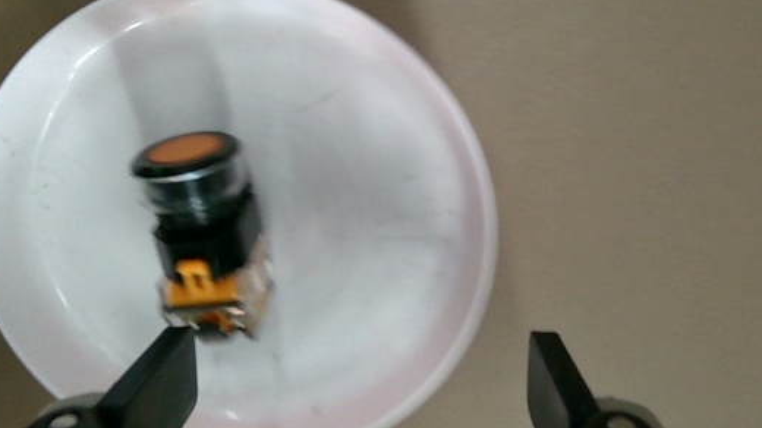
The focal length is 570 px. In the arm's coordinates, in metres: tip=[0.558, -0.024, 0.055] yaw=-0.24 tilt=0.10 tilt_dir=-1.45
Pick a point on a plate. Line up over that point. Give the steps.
Plate: at (372, 224)
Going straight down, the gripper lands at: (370, 259)
Error right in the picture ≈ 0.002 m
Error up in the picture ≈ 0.014 m
Picture right, in the arm's axes = (cos(yaw), sin(yaw)) = (cos(-0.24), sin(-0.24)) = (0.971, -0.238)
Picture up, in the arm's axes = (-sin(yaw), cos(yaw)) = (0.238, 0.971)
Move = error right × picture right + error up × picture up = 0.002 × (0.971, -0.238) + 0.014 × (0.238, 0.971) = (0.005, 0.013) m
Goal = tip + move = (0.558, -0.024) + (0.005, 0.013) = (0.563, -0.011) m
Length of the move = √(0.005² + 0.013²) = 0.014 m
Lined up to begin with (within 0.02 m)? 0.014 < 0.02, so yes
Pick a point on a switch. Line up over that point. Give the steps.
Switch: at (197, 224)
Going straight down, the gripper lands at: (370, 259)
Error right in the picture ≈ -0.054 m
Error up in the picture ≈ 0.028 m
Picture right, in the arm's axes = (cos(yaw), sin(yaw)) = (cos(-0.24), sin(-0.24)) = (0.971, -0.238)
Picture up, in the arm's axes = (-sin(yaw), cos(yaw)) = (0.238, 0.971)
Move = error right × picture right + error up × picture up = -0.054 × (0.971, -0.238) + 0.028 × (0.238, 0.971) = (-0.046, 0.040) m
Goal = tip + move = (0.558, -0.024) + (-0.046, 0.040) = (0.512, 0.016) m
Length of the move = √((-0.046)² + 0.040²) = 0.061 m
Lined up to begin with (within 0.02 m)? 0.061 ≥ 0.02, so no
